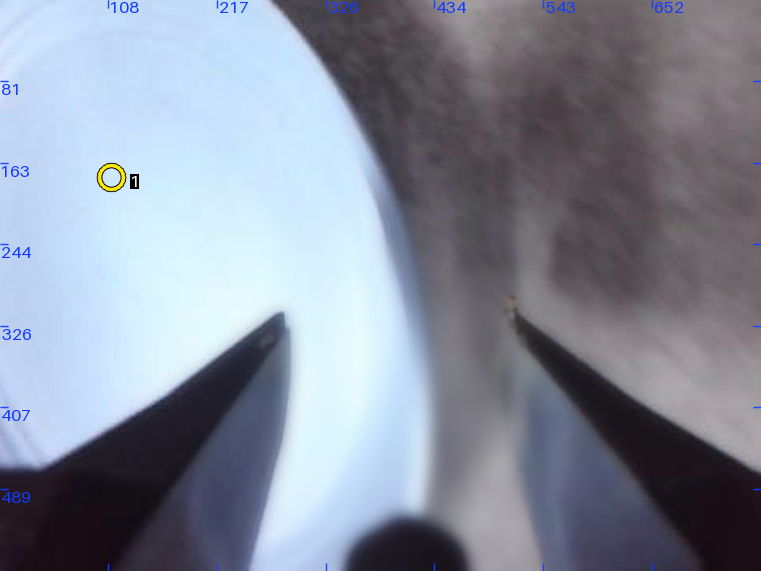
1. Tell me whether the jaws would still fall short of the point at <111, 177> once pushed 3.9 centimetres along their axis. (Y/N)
Y
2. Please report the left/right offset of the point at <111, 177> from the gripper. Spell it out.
eight centimetres to the left
